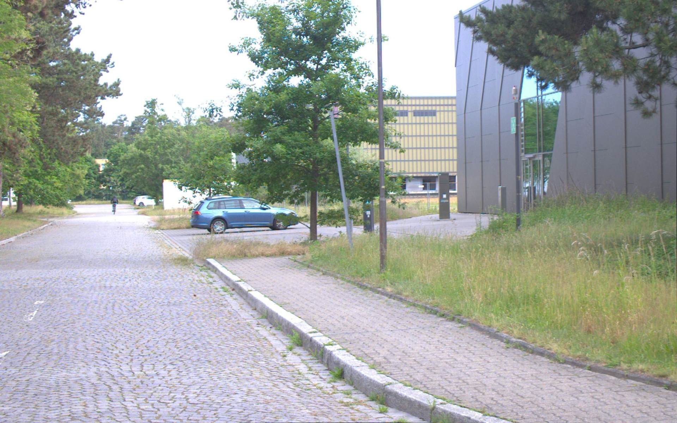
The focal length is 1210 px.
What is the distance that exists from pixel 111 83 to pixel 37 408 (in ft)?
191

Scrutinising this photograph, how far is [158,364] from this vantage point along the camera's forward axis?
11.2 metres

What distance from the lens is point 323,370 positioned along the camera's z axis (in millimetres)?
11216

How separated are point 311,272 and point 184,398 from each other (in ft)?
42.3

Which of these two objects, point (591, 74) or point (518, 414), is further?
point (591, 74)

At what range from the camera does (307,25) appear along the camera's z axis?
2932 centimetres

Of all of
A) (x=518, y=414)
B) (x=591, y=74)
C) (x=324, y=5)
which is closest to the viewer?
(x=518, y=414)

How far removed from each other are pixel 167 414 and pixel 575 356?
3552 millimetres

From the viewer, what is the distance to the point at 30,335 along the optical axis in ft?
44.0

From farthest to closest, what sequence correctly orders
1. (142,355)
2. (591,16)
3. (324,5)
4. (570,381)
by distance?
(324,5) → (591,16) → (142,355) → (570,381)

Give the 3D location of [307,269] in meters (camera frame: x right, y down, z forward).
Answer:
(-0.55, 1.19, 23.09)

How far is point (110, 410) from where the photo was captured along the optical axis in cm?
877

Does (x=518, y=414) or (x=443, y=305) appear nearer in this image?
(x=518, y=414)

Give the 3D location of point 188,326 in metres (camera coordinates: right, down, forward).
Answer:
(-1.76, 1.42, 14.44)

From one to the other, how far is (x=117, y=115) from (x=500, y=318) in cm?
6467

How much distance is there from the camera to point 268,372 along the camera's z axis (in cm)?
1106

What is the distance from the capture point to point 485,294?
1451 cm

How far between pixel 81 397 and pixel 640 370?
14.2 feet

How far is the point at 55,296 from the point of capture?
61.8 ft

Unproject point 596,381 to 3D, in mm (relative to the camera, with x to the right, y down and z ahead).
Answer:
(2026, 1350, 9397)

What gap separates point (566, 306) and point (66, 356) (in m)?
5.00

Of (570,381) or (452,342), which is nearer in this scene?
(570,381)

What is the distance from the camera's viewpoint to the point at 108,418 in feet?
27.8
